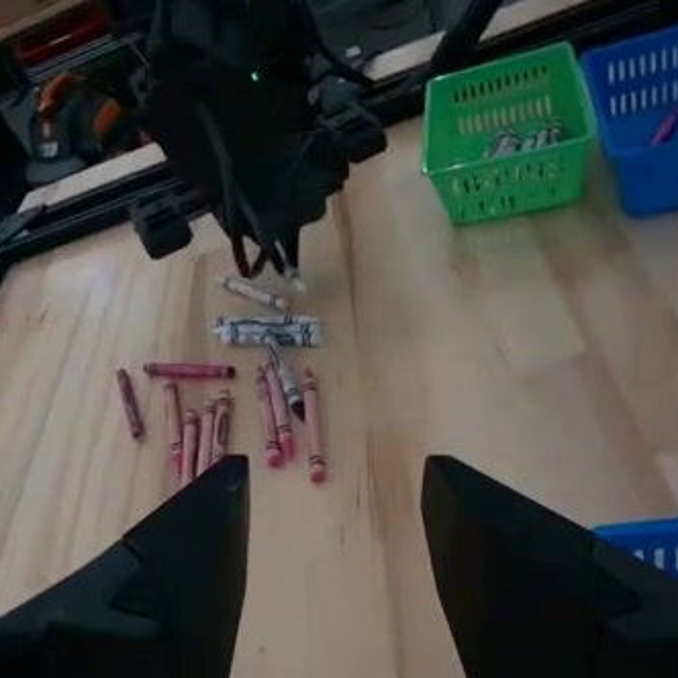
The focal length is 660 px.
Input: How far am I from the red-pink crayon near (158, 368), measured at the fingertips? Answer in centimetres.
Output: The gap is 41.0 cm.
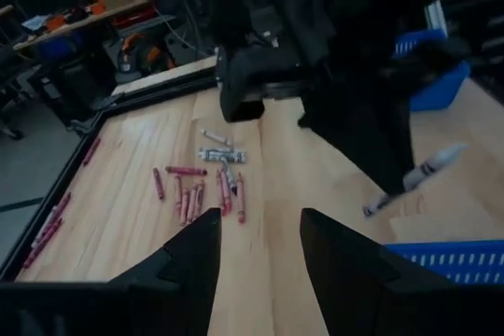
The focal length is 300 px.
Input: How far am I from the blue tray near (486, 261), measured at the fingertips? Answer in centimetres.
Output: The gap is 23.9 cm.
